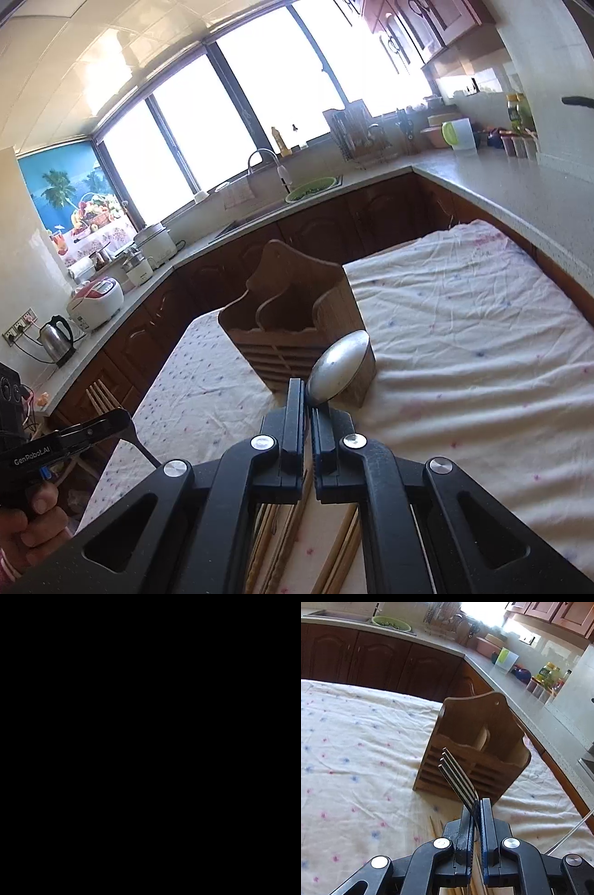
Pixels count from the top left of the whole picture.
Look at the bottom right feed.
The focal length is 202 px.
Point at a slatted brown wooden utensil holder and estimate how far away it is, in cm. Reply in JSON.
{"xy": [474, 751], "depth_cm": 27.3}
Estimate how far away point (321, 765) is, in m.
0.252
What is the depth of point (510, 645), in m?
1.715
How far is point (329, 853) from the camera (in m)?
0.171
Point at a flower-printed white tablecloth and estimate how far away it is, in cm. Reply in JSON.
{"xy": [321, 774], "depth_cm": 24.1}
